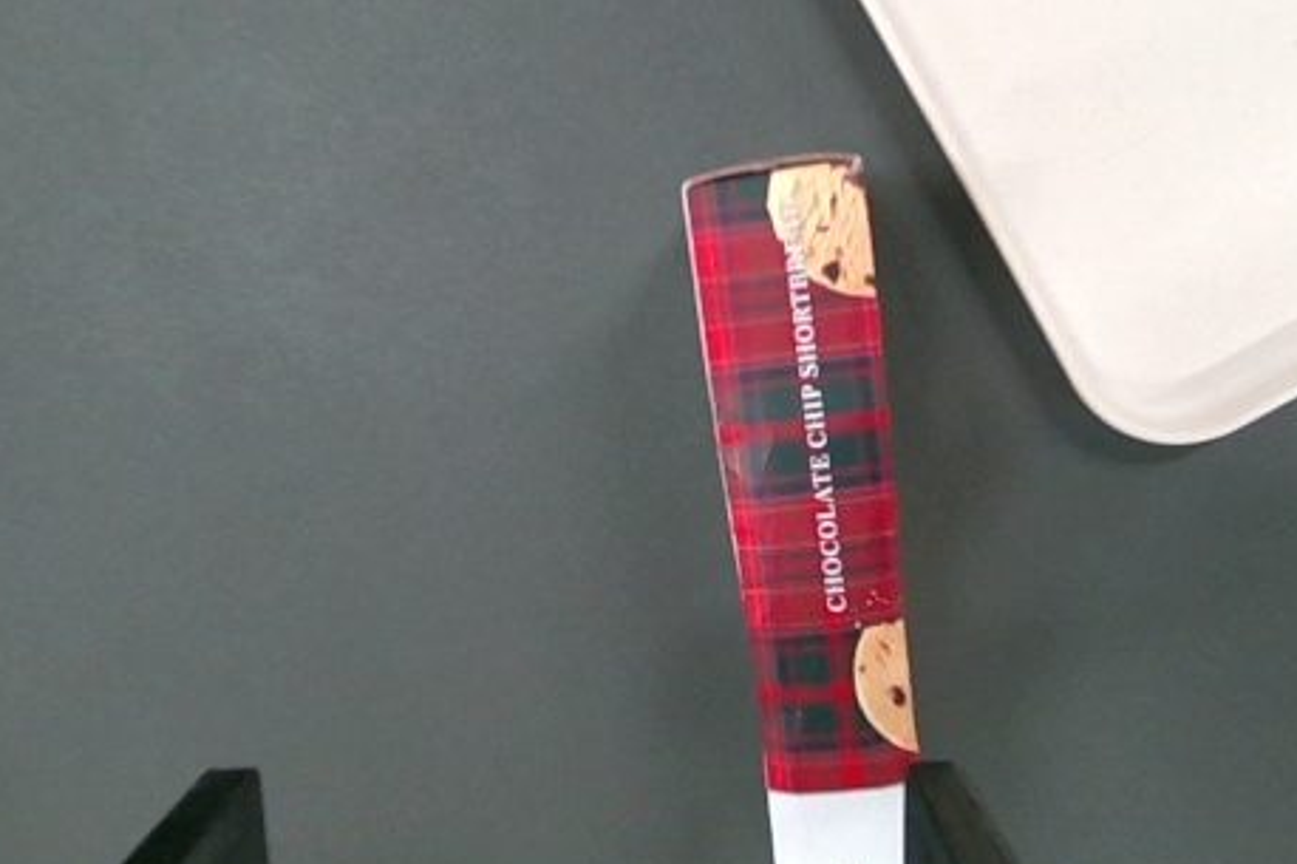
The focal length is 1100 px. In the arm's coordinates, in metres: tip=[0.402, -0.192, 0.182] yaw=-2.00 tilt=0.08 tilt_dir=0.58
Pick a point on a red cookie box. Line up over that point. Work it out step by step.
Red cookie box: at (822, 576)
Going straight down, the gripper lands at: (650, 515)
Error right in the picture ≈ 0.045 m
Error up in the picture ≈ 0.005 m (as if seen from straight overhead; perspective puts the point's pixel below the landing spot)
Picture right, in the arm's axes = (cos(yaw), sin(yaw)) = (cos(-2.00), sin(-2.00)) = (-0.416, -0.909)
Picture up, in the arm's axes = (-sin(yaw), cos(yaw)) = (0.909, -0.416)
Move = error right * picture right + error up * picture up = 0.045 * (-0.416, -0.909) + 0.005 * (0.909, -0.416) = (-0.014, -0.043) m
New position = tip + move = (0.402, -0.192) + (-0.014, -0.043) = (0.388, -0.235) m
Length of the move = sqrt((-0.014)^2 + (-0.043)^2) = 0.045 m
Lined up before the move (within 0.02 m)? 0.045 >= 0.02, so no
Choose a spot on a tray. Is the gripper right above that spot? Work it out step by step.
Tray: at (1216, 60)
Going straight down, the gripper lands at: (650, 515)
Error right in the picture ≈ 0.161 m
Error up in the picture ≈ 0.131 m
Picture right, in the arm's axes = (cos(yaw), sin(yaw)) = (cos(-2.00), sin(-2.00)) = (-0.416, -0.909)
Picture up, in the arm's axes = (-sin(yaw), cos(yaw)) = (0.909, -0.416)
Move = error right * picture right + error up * picture up = 0.161 * (-0.416, -0.909) + 0.131 * (0.909, -0.416) = (0.052, -0.201) m
New position = tip + move = (0.402, -0.192) + (0.052, -0.201) = (0.454, -0.393) m
Length of the move = sqrt(0.052^2 + (-0.201)^2) = 0.208 m
Lined up (within 0.02 m)? 0.208 >= 0.02, so no
